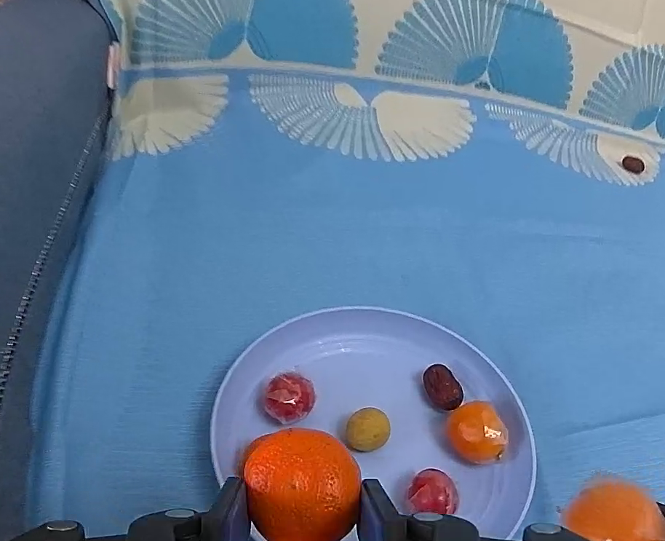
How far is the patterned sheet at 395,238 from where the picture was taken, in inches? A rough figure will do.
Approx. 19 inches
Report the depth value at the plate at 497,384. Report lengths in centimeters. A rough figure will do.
Approx. 35 centimeters
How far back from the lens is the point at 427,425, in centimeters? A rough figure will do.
Approx. 34 centimeters
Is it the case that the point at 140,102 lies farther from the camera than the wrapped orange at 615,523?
Yep
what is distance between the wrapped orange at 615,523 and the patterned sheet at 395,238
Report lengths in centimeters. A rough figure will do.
Approx. 36 centimeters
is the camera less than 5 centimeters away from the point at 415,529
Nope
